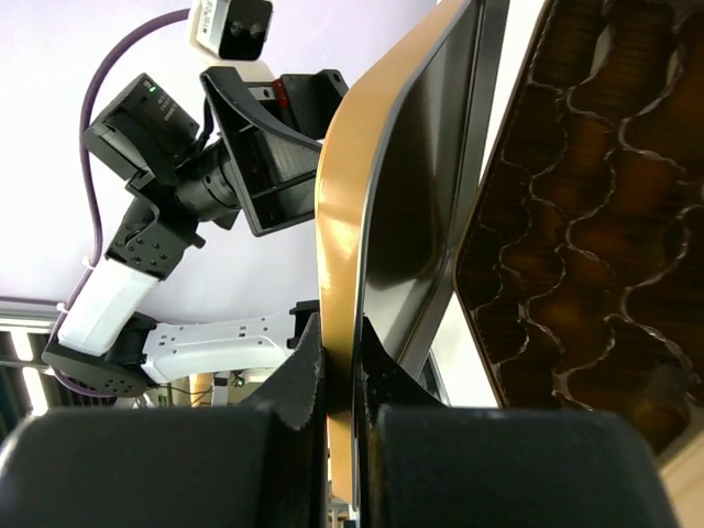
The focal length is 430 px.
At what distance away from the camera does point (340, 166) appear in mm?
95

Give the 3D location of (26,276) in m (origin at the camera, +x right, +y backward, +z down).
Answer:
(-0.618, -0.813, 0.022)

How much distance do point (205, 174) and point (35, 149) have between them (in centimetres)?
55.9

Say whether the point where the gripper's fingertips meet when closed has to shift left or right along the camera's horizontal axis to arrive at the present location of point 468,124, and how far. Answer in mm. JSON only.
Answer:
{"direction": "right", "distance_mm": 62}

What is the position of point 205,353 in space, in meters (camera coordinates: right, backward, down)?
(-0.175, -0.518, 0.107)

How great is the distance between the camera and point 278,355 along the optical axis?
513 millimetres

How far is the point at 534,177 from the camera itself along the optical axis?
24.6 cm

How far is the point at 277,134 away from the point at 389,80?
0.151 meters

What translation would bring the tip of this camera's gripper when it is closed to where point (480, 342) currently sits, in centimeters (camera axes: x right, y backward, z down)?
(7.7, -9.9, 2.4)

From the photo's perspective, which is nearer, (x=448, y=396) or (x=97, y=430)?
(x=97, y=430)

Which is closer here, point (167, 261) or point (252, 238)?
point (167, 261)

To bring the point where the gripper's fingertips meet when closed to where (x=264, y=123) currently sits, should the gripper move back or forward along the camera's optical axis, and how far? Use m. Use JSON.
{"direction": "forward", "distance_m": 0.094}

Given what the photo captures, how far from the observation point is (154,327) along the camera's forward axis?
1.815ft

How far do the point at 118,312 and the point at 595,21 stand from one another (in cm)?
47.0

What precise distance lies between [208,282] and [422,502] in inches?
34.24

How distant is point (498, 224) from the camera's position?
0.273 m

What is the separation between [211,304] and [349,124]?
0.836 m

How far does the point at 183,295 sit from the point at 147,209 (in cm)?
53.7

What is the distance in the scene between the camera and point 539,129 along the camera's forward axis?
0.238m

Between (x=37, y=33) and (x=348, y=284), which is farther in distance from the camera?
(x=37, y=33)

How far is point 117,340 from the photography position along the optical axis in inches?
20.49

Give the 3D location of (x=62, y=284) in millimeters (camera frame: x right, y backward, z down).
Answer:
(-559, -826, 38)

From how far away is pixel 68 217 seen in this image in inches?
29.95

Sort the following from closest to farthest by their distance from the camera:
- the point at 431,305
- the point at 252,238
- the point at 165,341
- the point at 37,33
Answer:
the point at 431,305, the point at 165,341, the point at 37,33, the point at 252,238

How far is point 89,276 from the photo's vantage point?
1.376 ft

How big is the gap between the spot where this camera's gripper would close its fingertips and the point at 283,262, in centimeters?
71.0

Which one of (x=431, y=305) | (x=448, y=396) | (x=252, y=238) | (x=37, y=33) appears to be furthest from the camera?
(x=252, y=238)
